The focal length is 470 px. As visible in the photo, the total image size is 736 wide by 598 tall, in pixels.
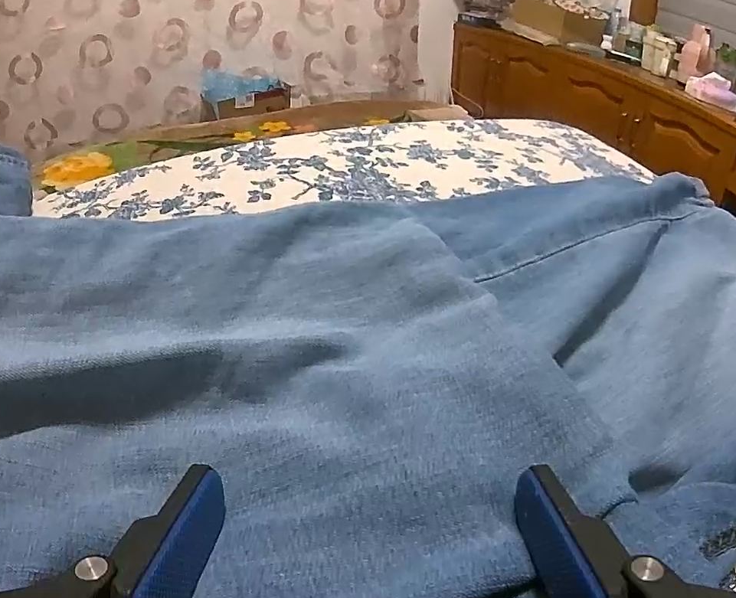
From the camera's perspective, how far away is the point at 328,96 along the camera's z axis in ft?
6.273

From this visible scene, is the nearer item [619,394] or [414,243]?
[619,394]

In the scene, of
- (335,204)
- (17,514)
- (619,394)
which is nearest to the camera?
(17,514)

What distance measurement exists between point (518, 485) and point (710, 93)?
1.447m

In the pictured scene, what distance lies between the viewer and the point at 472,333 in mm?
155

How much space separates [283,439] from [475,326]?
0.244ft

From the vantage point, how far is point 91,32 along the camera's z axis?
4.558 feet

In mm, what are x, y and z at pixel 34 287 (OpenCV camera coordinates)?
(-110, -7, 130)

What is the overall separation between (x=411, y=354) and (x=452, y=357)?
13mm

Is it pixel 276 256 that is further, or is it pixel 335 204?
pixel 335 204

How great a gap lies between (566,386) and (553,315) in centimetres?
4.3

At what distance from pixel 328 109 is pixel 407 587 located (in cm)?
144.7

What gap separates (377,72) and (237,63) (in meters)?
0.597

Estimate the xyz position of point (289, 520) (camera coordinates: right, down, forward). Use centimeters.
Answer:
(-1.9, 5.2, 10.2)

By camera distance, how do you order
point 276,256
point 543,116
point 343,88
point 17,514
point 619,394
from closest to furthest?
1. point 17,514
2. point 619,394
3. point 276,256
4. point 543,116
5. point 343,88

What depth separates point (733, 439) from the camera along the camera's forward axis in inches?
5.07

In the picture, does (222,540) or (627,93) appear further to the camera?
(627,93)

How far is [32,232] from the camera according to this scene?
0.458ft

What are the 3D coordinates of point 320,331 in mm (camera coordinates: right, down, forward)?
(-15, 10, 151)

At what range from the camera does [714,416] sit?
0.138 metres

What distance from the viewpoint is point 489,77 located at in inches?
71.18

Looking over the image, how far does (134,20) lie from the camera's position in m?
1.439

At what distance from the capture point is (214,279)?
0.161 m
